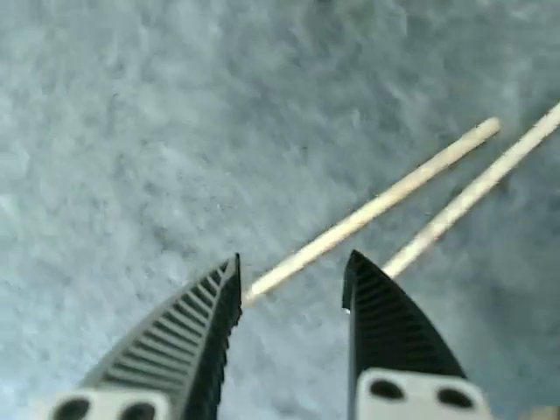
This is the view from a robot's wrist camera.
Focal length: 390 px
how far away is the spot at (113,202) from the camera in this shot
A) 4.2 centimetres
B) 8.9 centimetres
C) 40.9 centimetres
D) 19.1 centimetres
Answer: D
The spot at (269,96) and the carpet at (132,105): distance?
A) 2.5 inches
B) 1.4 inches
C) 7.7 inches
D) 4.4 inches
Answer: A
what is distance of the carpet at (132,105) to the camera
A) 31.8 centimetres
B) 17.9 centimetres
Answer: B
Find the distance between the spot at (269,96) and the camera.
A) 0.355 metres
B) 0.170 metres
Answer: B
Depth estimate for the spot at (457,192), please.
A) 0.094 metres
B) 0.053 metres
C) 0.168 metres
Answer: C
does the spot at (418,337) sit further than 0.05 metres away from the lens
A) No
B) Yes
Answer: B
